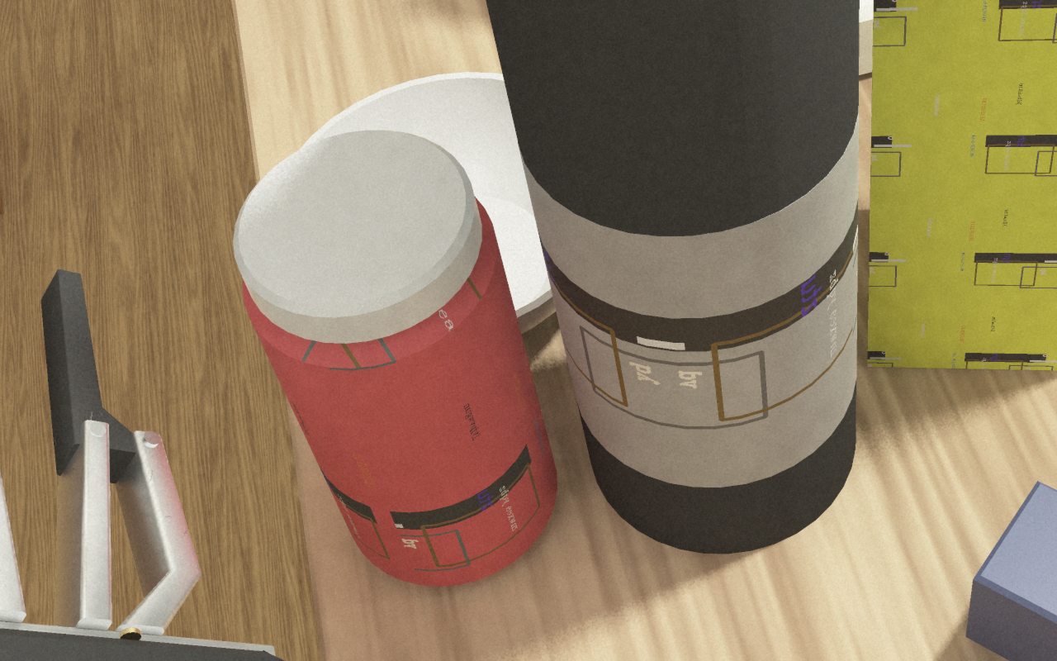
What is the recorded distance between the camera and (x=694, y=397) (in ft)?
1.471

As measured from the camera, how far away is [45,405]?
5.589 ft

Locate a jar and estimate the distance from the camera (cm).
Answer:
(400, 352), 42.4 cm

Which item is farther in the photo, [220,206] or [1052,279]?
[220,206]

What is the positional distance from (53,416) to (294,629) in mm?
1090

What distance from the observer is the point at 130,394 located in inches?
66.72

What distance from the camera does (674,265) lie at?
0.404 metres

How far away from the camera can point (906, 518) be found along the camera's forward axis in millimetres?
514

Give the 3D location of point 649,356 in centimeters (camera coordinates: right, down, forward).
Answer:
(3.2, 0.7, 43.8)

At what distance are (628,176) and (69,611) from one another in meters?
0.169

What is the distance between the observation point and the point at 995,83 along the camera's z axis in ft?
1.444

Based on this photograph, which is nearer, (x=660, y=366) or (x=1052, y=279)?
(x=660, y=366)

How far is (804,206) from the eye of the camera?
0.400 meters

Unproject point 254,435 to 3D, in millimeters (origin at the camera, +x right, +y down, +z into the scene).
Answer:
(-274, 105, 1638)

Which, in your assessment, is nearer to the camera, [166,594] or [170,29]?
[166,594]

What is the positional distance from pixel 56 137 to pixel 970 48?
167.3cm

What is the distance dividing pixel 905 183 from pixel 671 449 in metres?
0.103

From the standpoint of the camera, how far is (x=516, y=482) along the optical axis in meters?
0.494
